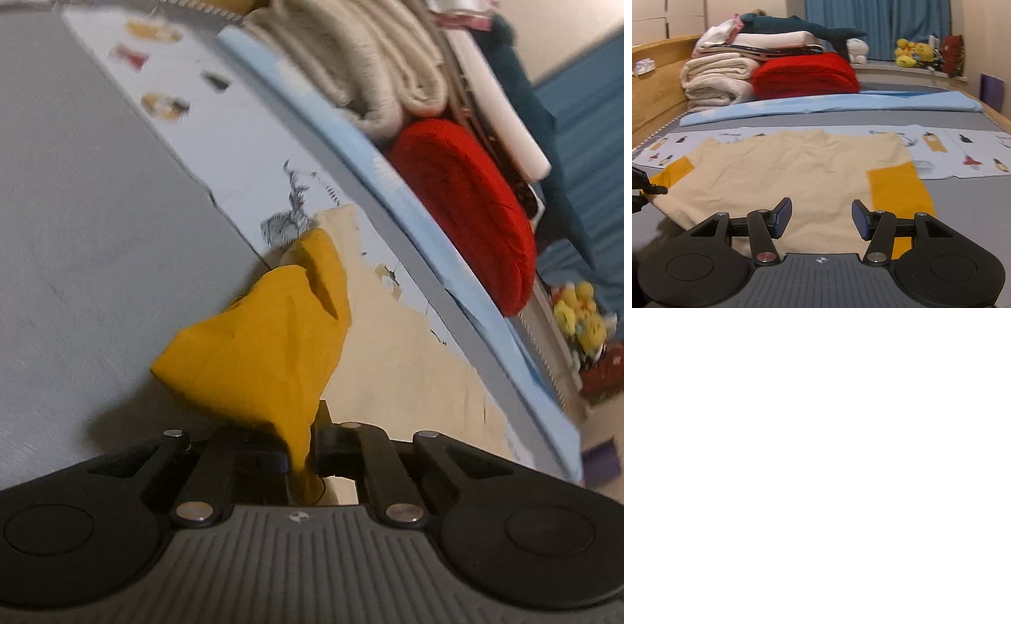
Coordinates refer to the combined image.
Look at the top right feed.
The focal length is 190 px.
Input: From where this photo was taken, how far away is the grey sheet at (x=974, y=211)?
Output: The depth is 29.0 cm.
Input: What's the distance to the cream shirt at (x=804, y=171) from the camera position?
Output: Its depth is about 34.6 cm.
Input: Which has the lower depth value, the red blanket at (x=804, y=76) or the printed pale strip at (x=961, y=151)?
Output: The printed pale strip is closer to the camera.
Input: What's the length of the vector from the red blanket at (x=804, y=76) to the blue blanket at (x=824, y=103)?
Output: Straight line: 18.5 cm.
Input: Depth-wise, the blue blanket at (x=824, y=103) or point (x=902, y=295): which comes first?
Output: Looks like point (x=902, y=295).
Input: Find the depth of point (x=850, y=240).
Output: About 22.6 cm.
